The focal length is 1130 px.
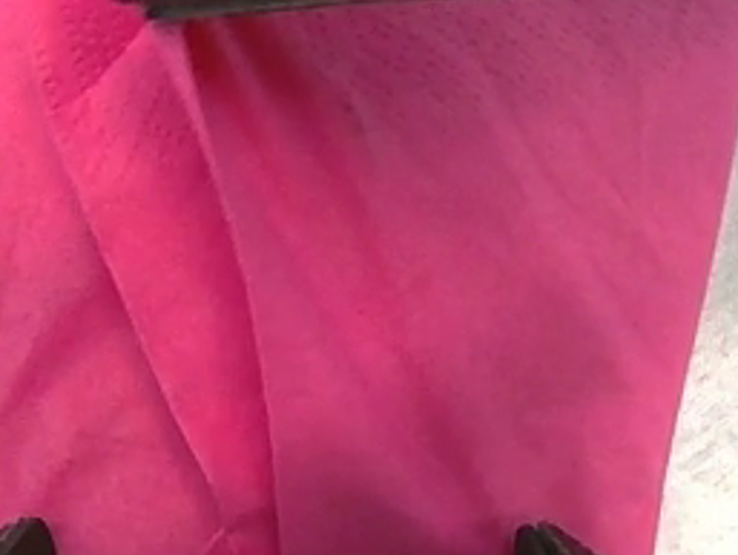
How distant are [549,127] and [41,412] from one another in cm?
8.5

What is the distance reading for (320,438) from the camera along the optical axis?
15.0 centimetres

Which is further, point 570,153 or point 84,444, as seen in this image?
point 570,153

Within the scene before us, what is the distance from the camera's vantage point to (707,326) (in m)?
0.19

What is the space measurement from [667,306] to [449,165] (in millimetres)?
42

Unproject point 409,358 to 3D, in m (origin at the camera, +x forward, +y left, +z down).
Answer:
(0.157, -0.005, 0.011)

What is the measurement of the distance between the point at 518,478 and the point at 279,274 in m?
0.04

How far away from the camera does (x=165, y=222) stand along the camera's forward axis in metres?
0.16

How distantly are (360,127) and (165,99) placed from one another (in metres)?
0.03

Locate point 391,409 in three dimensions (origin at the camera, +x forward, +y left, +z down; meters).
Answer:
(0.154, -0.003, 0.018)

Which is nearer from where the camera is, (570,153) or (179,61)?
(179,61)

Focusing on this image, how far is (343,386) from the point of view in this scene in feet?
0.50

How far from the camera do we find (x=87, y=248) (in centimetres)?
15.8

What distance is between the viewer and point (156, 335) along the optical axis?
0.502ft

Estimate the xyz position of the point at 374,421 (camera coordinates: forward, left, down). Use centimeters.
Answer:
(15.2, -0.1, 2.0)

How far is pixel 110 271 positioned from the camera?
0.514ft

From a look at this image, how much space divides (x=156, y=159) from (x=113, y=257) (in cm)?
1.5

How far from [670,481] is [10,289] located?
104 mm

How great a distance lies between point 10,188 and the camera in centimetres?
15.9

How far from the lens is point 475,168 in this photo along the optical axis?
167 mm
